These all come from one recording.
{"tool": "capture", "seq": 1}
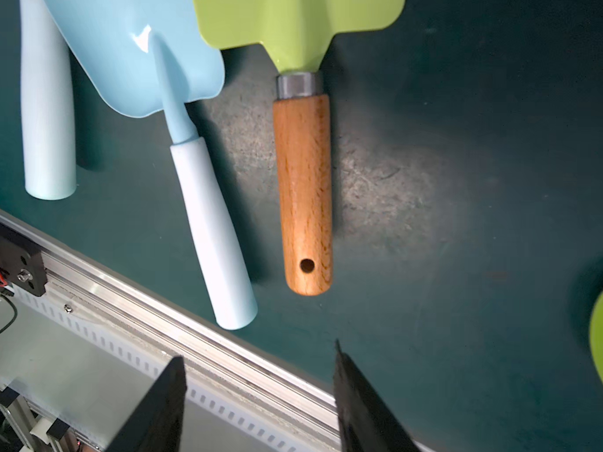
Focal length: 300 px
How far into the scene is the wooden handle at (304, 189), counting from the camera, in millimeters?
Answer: 120
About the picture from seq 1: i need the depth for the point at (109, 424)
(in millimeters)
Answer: 437
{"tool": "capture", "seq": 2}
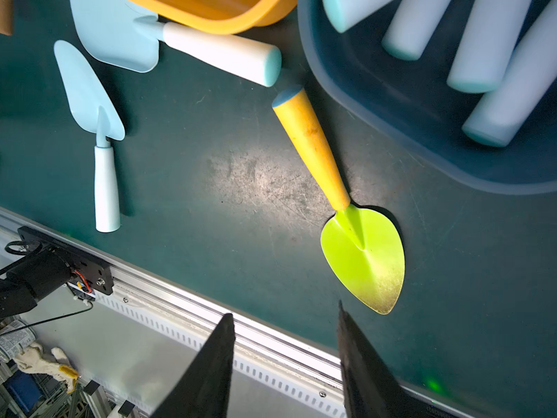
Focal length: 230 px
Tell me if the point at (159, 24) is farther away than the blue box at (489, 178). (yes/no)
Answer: yes
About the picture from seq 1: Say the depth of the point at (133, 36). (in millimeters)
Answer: 113
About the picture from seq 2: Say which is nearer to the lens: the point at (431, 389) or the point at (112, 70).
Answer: point at (112, 70)
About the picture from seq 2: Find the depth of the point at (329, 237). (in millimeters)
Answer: 234
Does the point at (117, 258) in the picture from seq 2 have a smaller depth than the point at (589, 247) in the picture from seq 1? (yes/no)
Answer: no
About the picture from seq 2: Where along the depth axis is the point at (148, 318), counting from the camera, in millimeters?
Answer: 424
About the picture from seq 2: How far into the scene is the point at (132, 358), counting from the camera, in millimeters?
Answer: 524
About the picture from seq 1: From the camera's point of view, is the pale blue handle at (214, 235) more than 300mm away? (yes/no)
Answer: no
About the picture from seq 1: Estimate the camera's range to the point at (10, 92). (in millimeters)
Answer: 152
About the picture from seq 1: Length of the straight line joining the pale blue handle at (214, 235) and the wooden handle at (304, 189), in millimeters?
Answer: 56
